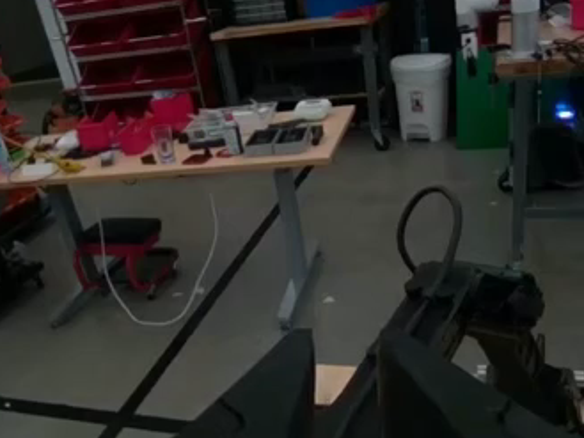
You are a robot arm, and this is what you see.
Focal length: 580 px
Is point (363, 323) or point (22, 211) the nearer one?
Point (363, 323) and point (22, 211) differ in depth, and the closer of them is point (363, 323).

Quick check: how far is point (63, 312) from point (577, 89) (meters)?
The distance of point (63, 312) from point (577, 89) is about 3.26 m.

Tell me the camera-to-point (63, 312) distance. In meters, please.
Point (63, 312) is at a depth of 3.10 m.

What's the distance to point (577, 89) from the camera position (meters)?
The z-distance from the camera to point (577, 89) is 3.50 m.

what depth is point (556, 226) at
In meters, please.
From where the picture was taken, point (556, 226) is about 3.20 m away.

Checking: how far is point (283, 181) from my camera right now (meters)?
Point (283, 181) sits 2.62 m from the camera.

